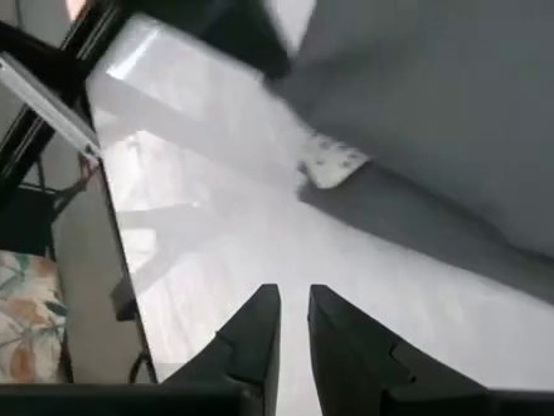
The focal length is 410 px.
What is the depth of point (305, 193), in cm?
26.2
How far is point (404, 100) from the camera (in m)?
0.227
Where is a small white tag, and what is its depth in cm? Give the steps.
Location: (329, 160)
Edge pixels: (319, 186), (338, 142)
Size in the image = √((338 - 319)² + (186 - 142)²) = 48 px
Real size ≈ 2.9 cm
Distance = focal length · real size / size in the image = 410 · 2.9 / 48 = 24.8 cm
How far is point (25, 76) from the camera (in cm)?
42.0
